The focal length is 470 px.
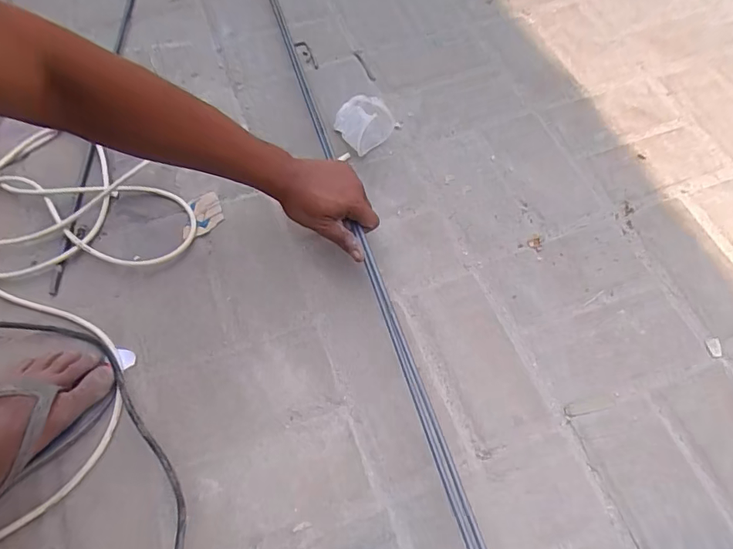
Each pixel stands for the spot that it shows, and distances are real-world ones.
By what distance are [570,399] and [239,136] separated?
466 millimetres

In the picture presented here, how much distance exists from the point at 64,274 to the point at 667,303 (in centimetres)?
76.6

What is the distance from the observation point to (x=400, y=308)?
0.587 m

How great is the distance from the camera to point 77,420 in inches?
19.97

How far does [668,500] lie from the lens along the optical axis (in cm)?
48.4

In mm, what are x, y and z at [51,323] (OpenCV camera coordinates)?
(-388, 60, 576)

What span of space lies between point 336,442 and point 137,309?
302 millimetres

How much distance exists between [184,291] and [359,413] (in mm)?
273

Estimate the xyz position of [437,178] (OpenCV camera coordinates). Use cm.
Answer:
(10.3, -14.1, 68.5)

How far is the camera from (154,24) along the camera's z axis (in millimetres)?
883

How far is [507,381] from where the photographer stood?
546mm

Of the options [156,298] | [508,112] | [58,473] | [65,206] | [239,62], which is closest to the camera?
[58,473]

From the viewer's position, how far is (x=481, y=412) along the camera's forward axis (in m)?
0.532

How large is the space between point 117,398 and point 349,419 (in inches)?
10.28

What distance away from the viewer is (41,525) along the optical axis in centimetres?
47.6

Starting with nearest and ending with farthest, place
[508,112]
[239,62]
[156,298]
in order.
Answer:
[156,298] → [508,112] → [239,62]

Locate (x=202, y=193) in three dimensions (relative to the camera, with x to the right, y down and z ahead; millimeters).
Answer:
(-240, -119, 684)

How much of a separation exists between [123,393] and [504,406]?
42.8 cm

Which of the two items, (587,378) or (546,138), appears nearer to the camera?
(587,378)

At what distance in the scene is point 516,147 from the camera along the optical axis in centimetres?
66.9

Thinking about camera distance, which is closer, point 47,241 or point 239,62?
point 47,241

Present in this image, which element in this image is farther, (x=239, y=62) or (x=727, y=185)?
(x=239, y=62)

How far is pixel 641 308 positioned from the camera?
58.1cm
